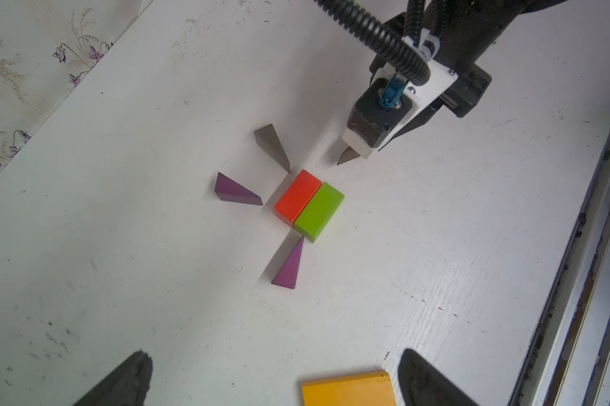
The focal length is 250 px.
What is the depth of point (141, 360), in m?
0.090
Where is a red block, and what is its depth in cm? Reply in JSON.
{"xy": [305, 185], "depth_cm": 30.2}
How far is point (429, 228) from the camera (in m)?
0.304
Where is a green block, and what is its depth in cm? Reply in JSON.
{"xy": [322, 206], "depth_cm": 29.2}
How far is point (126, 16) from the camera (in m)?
0.463
